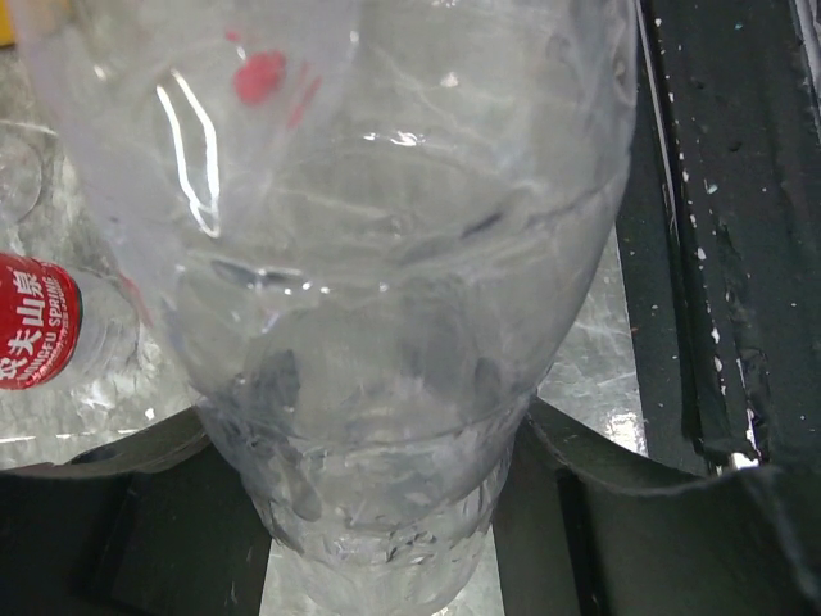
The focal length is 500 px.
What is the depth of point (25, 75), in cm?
32.3
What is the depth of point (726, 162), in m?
0.237
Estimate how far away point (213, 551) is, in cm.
8.8
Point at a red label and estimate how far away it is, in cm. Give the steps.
Pixel: (41, 313)
Edges: (40, 262), (40, 383)
Span in pixels = 383 - 262 = 121 px
Physical span ≈ 5.6 cm
Depth = focal length · physical span / span in pixels = 500 · 5.6 / 121 = 23.1 cm
